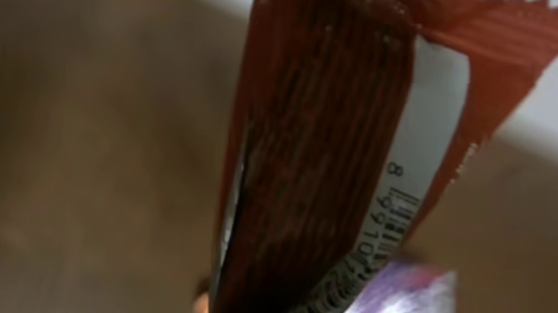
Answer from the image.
[INFO] far object the spot at pixel <134, 163> vs the spot at pixel <220, 70>: the spot at pixel <220, 70>
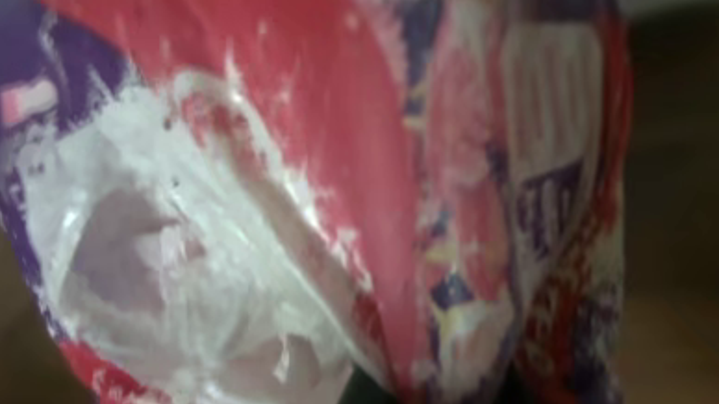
[INFO] far object the spot at pixel <467, 71> vs the spot at pixel <113, 195>: the spot at pixel <113, 195>
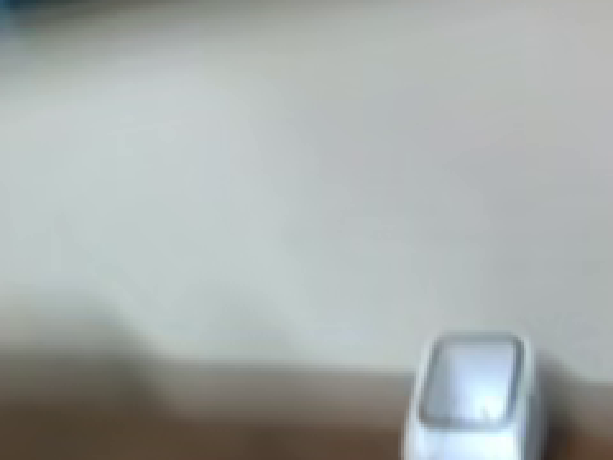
[INFO] far object the spot at pixel <90, 428> vs the spot at pixel <484, 111>: the spot at pixel <90, 428>
